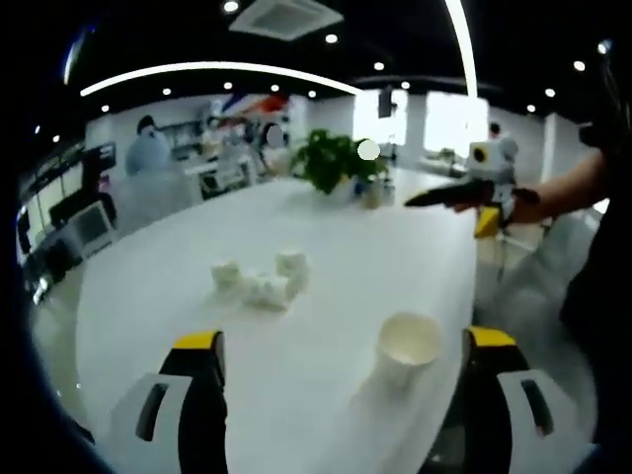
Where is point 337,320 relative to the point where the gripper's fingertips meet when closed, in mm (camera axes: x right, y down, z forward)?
(1, 79, 213)

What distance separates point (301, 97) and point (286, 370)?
278.29 inches

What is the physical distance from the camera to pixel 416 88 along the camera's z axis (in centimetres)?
409.5

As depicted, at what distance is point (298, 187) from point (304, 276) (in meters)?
0.831

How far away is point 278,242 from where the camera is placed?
0.568m

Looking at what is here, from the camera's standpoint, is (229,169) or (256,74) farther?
(256,74)

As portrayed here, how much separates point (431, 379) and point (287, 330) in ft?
0.767

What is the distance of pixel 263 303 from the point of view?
1.185 ft

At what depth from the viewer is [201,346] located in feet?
0.249

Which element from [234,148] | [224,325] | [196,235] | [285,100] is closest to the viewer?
[224,325]

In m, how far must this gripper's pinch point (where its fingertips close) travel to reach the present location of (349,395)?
0.174

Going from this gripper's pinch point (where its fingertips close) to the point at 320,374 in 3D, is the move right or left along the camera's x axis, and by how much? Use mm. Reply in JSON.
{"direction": "left", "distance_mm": 22}

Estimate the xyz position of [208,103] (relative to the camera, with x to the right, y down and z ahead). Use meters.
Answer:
(-3.099, -3.343, 3.474)

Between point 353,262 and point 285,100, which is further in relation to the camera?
point 285,100

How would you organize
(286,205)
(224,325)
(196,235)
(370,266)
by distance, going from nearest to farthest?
(224,325)
(370,266)
(196,235)
(286,205)

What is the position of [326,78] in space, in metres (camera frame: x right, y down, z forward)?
(-0.295, -4.033, 3.996)

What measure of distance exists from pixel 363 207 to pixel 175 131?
16.048 feet

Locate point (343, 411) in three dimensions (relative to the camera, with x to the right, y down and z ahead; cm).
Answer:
(0.6, 20.7, 19.8)

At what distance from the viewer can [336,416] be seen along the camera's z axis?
192 mm

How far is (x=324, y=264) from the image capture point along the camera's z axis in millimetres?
483

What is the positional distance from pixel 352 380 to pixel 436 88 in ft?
19.474

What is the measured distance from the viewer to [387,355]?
17.8 centimetres

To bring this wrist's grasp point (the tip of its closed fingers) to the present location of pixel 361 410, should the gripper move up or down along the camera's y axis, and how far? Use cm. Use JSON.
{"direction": "down", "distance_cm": 15.7}

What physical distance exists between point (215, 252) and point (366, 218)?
504 millimetres

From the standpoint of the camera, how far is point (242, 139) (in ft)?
13.291

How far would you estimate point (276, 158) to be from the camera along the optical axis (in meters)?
1.767

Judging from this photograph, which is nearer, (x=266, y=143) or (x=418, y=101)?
(x=266, y=143)
